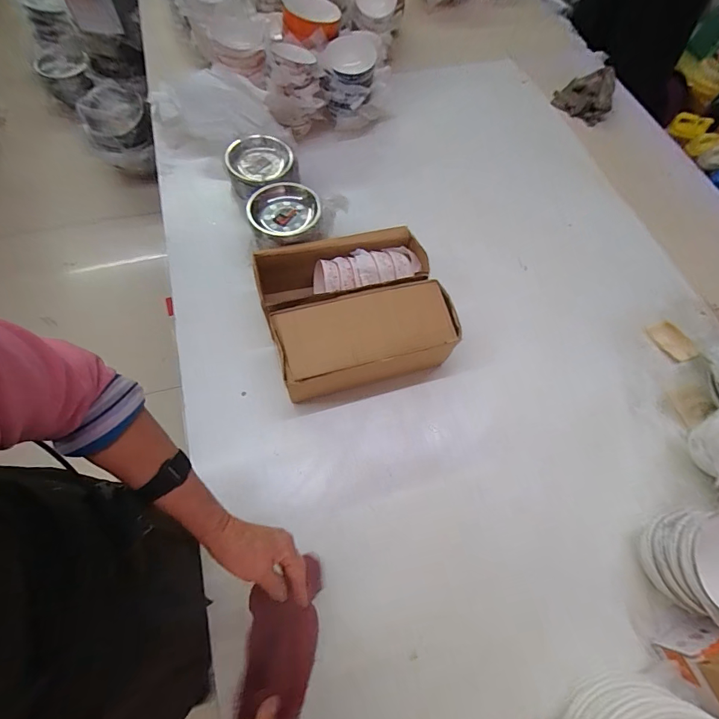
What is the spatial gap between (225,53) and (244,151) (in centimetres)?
31.2

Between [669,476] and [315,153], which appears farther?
[315,153]

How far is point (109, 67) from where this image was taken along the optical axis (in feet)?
5.951

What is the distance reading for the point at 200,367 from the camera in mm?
896

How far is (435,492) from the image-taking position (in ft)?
2.400

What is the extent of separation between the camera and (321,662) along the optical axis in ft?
2.010

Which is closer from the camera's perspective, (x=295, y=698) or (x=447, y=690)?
(x=295, y=698)

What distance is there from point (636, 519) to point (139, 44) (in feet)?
7.527

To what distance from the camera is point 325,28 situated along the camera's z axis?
39.65 inches

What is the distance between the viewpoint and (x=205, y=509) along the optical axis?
0.421m

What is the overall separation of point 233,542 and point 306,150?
1074 millimetres

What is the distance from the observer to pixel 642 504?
0.717 m

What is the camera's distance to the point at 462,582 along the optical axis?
2.163 feet

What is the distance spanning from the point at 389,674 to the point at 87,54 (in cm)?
261.4

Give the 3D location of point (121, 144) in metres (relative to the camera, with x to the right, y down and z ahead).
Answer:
(-0.948, -0.857, 1.547)

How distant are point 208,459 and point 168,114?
110.1 centimetres

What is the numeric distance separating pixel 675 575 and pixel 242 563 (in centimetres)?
64.0

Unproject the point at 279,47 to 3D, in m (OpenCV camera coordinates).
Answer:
(-0.216, -0.845, 1.054)

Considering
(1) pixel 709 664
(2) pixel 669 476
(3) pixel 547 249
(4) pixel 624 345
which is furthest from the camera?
(3) pixel 547 249

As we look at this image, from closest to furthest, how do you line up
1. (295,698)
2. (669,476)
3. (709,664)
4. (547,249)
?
(295,698)
(709,664)
(669,476)
(547,249)

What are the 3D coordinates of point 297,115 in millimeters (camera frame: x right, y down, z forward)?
(-168, -665, 1059)

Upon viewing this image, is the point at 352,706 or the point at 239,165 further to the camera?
the point at 239,165

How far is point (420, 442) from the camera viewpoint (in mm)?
776
